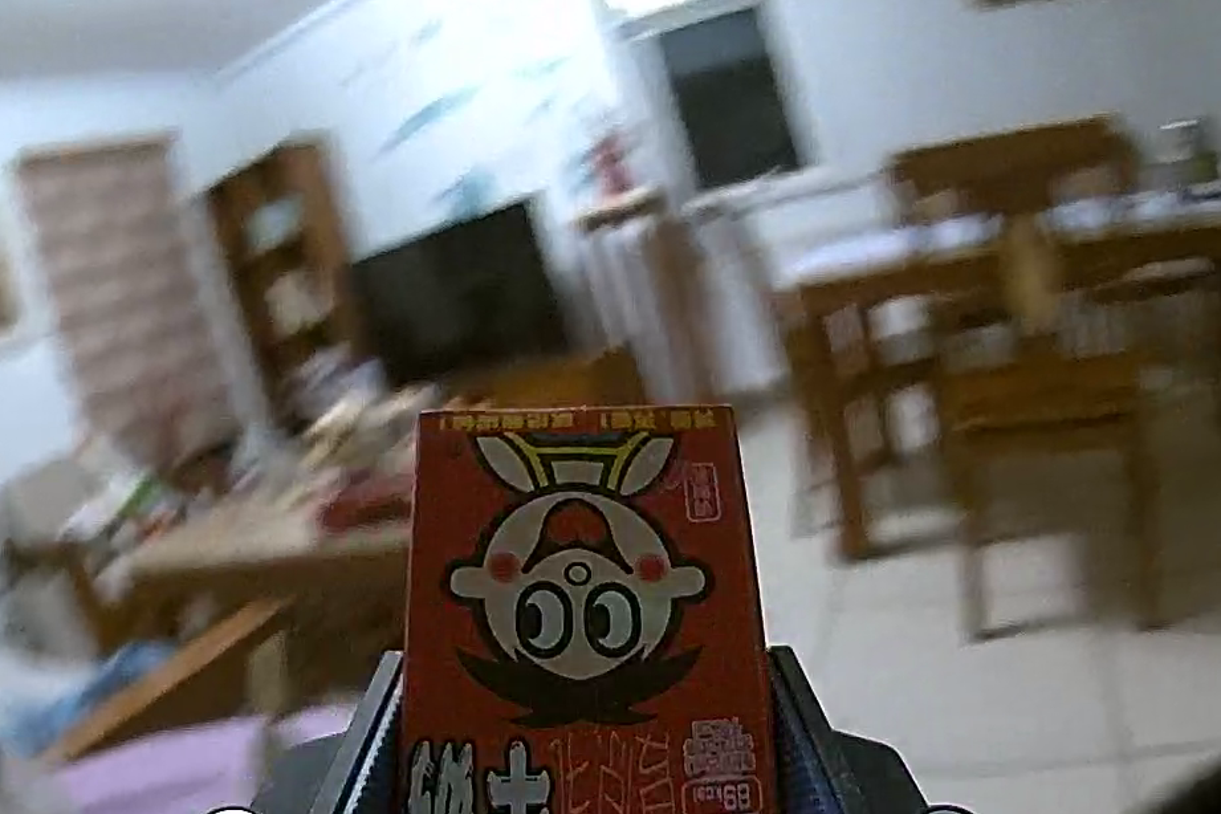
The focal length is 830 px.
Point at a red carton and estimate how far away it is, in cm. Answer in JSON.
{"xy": [587, 749], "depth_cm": 9.5}
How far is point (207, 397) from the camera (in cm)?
421.1
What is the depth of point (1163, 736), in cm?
109.1
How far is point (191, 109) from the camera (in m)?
4.167
